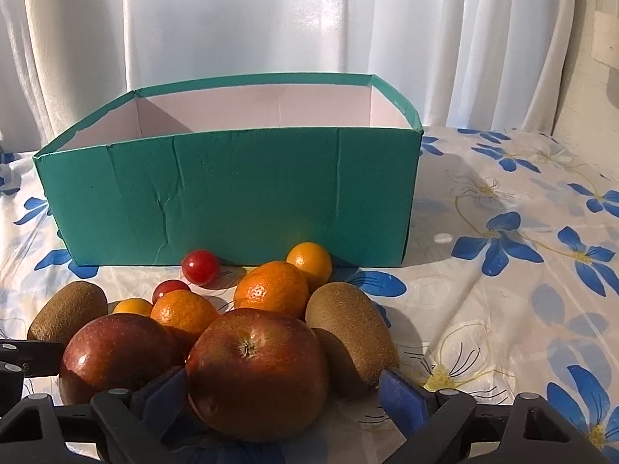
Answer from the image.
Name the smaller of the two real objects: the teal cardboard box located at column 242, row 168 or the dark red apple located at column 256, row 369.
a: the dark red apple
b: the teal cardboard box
a
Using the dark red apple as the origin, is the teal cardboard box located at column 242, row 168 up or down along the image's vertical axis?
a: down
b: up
b
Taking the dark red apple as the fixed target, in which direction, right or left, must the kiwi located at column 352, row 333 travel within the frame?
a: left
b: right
a
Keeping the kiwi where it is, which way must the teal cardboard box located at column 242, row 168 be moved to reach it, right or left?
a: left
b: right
b
